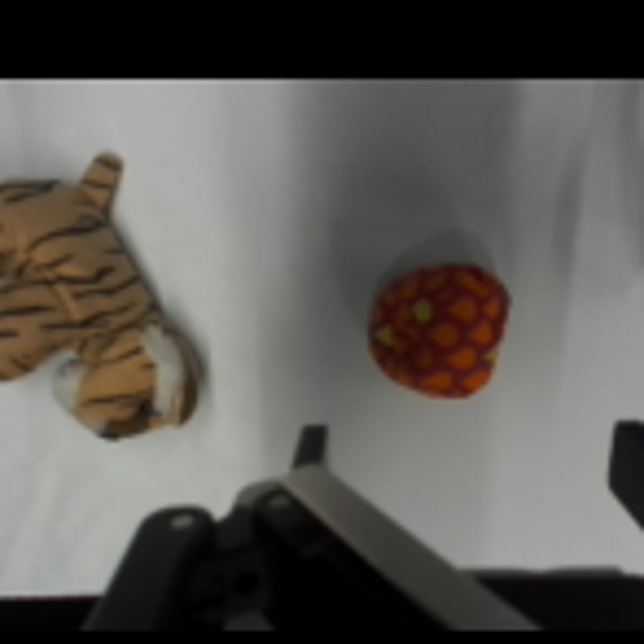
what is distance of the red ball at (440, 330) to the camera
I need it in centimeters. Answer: 23.8
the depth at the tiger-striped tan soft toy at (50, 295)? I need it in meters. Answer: 0.230
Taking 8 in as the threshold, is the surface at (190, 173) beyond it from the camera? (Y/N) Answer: Y
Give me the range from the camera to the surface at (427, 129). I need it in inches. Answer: 10.4
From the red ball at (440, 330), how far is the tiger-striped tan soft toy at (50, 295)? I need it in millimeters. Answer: 166
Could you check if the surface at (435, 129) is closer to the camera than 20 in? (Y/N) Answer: Y
